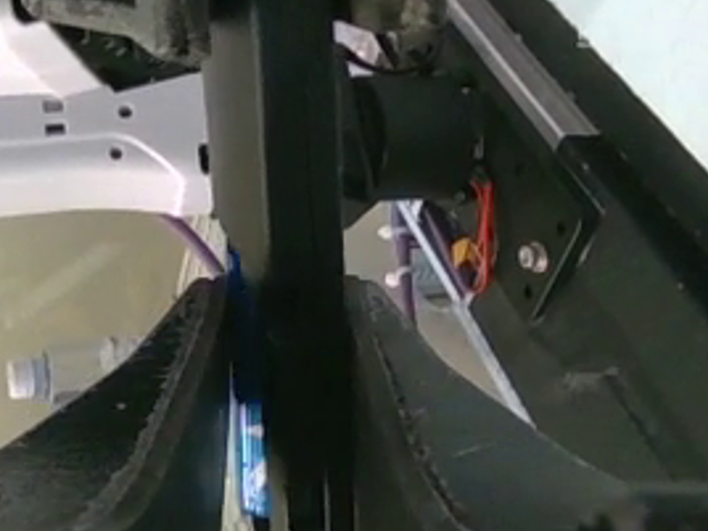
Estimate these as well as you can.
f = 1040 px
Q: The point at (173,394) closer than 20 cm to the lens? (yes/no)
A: Yes.
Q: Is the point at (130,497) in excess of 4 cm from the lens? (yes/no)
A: Yes.
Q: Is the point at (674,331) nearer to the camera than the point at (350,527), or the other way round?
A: point at (350,527)
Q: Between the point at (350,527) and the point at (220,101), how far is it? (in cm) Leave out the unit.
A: 5.6
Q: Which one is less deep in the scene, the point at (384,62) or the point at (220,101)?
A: point at (220,101)
